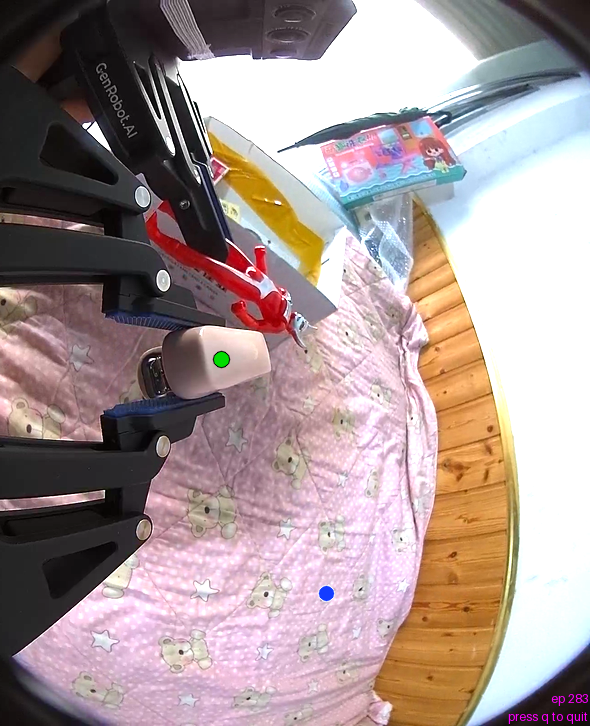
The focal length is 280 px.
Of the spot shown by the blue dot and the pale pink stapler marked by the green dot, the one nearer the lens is the pale pink stapler marked by the green dot.
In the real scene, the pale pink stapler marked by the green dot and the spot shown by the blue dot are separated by 38.0 cm, point to point.
